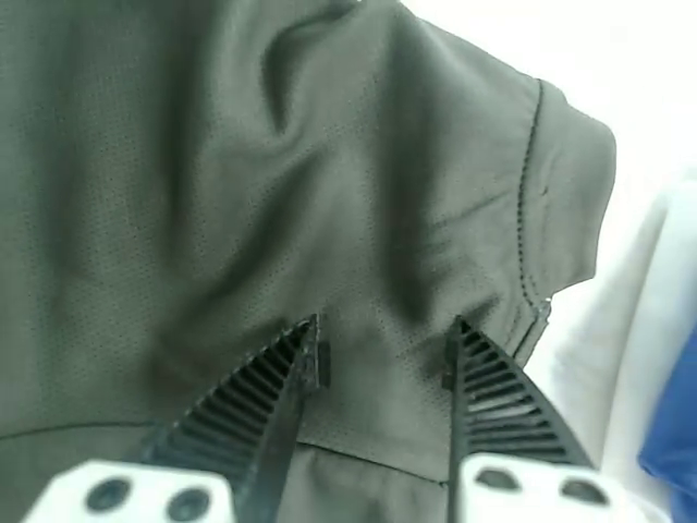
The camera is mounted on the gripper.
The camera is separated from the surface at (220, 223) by 5 inches.
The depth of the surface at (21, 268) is 5 inches.
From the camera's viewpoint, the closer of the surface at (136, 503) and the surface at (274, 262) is the surface at (136, 503).
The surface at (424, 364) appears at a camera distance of 5 inches.
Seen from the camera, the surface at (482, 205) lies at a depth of 6 inches.
